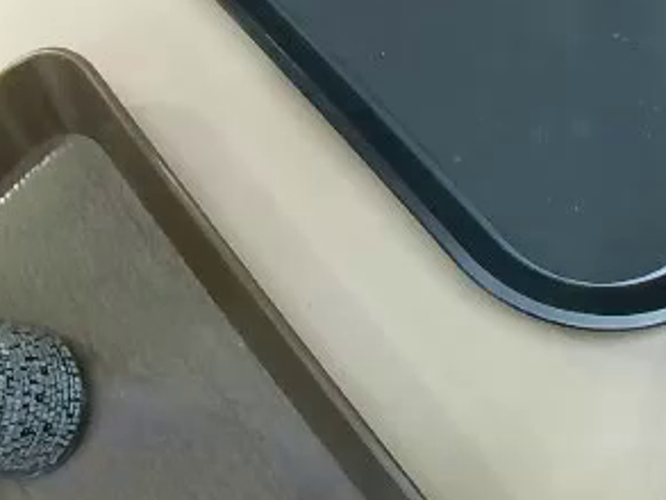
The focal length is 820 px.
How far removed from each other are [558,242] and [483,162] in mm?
33

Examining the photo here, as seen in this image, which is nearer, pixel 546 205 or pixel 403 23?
pixel 546 205

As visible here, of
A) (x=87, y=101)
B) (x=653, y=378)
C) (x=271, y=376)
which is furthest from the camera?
(x=87, y=101)

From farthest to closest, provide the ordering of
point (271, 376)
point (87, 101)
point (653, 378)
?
point (87, 101) > point (271, 376) > point (653, 378)

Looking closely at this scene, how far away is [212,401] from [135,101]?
0.360 ft

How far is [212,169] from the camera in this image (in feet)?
0.891

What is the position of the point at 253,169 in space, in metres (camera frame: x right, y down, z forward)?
(-0.026, -0.026, 0.268)

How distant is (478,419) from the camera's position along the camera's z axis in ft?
0.777

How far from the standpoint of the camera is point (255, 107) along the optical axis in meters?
0.272

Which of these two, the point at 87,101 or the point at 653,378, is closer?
the point at 653,378

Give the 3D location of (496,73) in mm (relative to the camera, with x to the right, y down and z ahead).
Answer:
(51, -56, 253)

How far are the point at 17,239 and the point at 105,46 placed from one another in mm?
78

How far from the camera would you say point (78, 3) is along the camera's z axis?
0.982 feet

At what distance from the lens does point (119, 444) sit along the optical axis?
0.257 metres

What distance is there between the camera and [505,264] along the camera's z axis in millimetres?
241

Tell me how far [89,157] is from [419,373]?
0.447 ft

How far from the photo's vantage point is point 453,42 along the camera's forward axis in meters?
0.258

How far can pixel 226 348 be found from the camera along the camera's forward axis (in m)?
0.255

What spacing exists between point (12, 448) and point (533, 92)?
190mm

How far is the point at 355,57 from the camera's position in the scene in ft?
0.869

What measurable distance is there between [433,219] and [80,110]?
0.129m

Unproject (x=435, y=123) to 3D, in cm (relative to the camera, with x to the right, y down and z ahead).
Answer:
(3.2, -4.0, 25.4)
